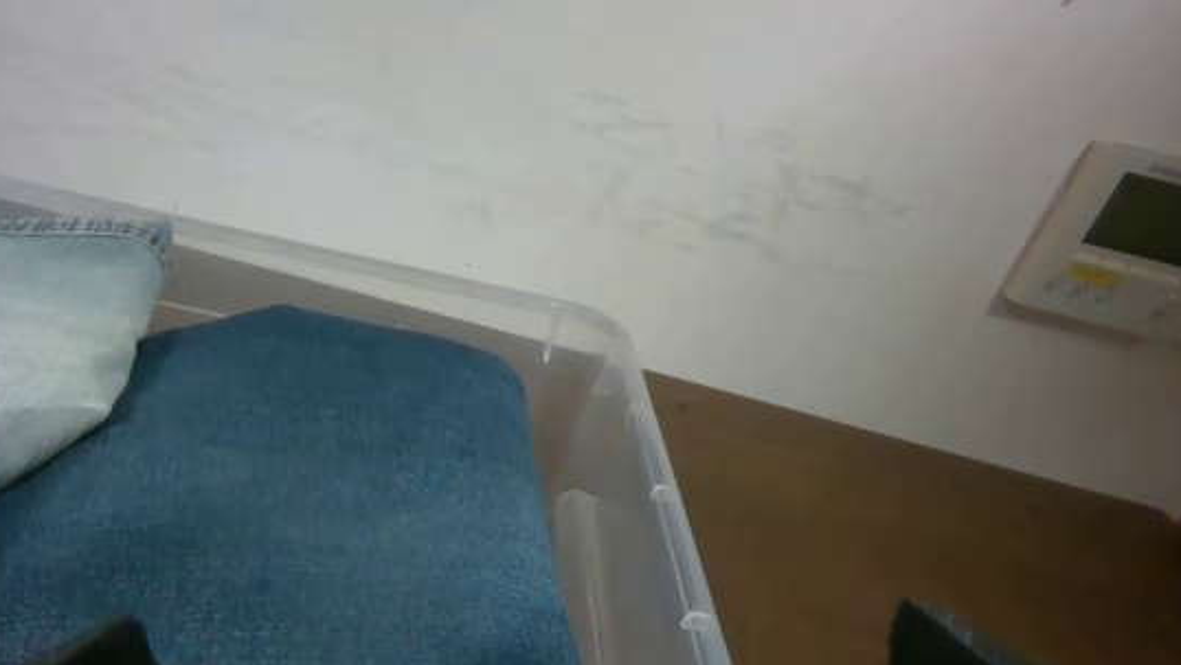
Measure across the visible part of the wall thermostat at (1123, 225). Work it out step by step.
True size ≈ 13.3 cm
Edges: (1099, 323), (1142, 150)
Size in the image = √((1142 - 1099)² + (323 - 150)²) = 178 px
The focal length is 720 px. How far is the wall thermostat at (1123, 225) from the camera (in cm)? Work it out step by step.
Depth = focal length × true size / size in the image = 720 × 13.3 / 178 = 53.8 cm
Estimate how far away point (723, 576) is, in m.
0.403
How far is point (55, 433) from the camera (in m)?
0.211
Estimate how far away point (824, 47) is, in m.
0.514
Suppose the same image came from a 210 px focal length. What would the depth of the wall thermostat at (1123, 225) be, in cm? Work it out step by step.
Depth = focal length × true size / size in the image = 210 × 13.3 / 178 = 15.7 cm
